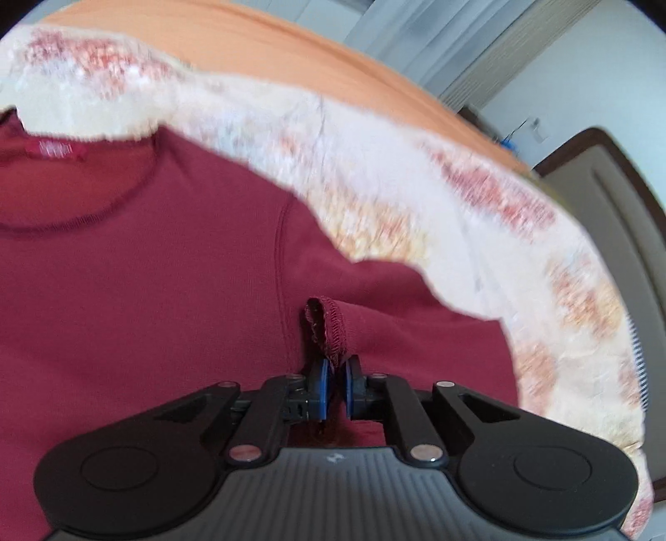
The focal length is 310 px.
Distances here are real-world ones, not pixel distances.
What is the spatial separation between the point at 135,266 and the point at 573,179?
5.643 feet

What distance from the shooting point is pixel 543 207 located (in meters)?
0.45

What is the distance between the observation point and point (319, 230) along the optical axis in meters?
0.21

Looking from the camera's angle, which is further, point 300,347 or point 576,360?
point 576,360

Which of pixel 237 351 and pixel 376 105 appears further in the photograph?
pixel 376 105

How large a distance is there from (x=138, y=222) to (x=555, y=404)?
0.47 meters

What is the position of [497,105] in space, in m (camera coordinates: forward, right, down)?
(1.809, 1.176, -1.377)

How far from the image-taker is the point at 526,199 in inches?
17.24

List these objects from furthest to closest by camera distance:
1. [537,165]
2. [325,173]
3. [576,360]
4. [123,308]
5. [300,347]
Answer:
[537,165]
[576,360]
[325,173]
[300,347]
[123,308]

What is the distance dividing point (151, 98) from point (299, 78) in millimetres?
487

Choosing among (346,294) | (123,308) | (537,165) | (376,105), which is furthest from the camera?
(537,165)

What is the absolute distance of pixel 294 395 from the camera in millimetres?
98

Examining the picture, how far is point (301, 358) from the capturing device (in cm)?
15.6

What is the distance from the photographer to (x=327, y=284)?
0.19 metres

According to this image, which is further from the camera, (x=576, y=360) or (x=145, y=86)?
(x=576, y=360)

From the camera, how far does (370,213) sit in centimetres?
28.3

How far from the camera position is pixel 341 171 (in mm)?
286

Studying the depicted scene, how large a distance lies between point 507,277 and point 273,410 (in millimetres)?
362

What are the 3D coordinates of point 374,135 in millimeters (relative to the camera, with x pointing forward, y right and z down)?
(349, 42, -191)

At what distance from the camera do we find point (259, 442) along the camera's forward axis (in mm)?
63

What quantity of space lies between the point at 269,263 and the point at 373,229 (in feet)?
0.42

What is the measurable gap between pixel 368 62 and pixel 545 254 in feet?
2.84

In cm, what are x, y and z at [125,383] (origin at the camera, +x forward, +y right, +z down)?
(11.2, -9.6, 4.2)
